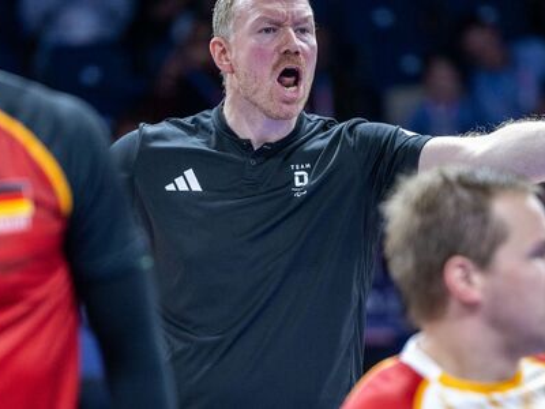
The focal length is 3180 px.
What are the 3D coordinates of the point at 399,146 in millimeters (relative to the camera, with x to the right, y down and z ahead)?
(348, -158, 8706)

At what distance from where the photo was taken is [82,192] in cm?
501

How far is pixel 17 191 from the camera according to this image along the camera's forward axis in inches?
196

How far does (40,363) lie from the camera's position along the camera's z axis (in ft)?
16.5

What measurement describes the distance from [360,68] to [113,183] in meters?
16.9

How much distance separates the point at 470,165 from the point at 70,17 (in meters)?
14.3

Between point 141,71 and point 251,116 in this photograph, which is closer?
point 251,116

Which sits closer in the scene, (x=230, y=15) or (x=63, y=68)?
(x=230, y=15)

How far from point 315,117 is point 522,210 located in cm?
350

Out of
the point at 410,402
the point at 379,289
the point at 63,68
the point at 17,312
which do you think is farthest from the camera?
the point at 63,68

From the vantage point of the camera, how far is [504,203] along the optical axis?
233 inches

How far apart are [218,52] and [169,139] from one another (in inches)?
24.9

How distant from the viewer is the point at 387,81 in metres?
22.1

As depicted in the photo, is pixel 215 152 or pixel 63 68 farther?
pixel 63 68

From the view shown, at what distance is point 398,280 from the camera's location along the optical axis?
6082mm

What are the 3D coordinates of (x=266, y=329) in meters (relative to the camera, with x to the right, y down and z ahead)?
(-0.02, 0.34, 8.55)

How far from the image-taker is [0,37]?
72.0 ft

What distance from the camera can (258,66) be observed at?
367 inches

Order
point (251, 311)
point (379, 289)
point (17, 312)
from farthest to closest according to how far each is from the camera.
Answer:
point (379, 289), point (251, 311), point (17, 312)

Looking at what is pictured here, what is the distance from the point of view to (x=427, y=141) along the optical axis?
8.64m

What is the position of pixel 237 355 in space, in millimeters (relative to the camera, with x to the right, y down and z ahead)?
(-94, 406, 8563)

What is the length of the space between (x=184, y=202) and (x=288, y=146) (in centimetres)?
35

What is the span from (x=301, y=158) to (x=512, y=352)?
10.3 ft
